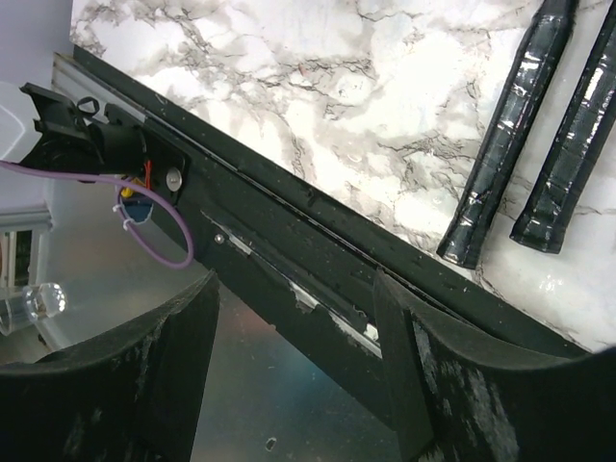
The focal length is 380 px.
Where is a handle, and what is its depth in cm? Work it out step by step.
Location: (546, 38)
Edge pixels: (491, 122), (526, 136)
Size in the image = √((526 − 491)² + (136 − 122)²) = 38 px
Physical size ≈ 2.3 cm
Depth = focal length × physical size / size in the image = 380 × 2.3 / 38 = 23.0 cm
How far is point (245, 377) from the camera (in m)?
0.45
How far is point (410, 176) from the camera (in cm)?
30.0
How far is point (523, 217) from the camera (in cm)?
23.7
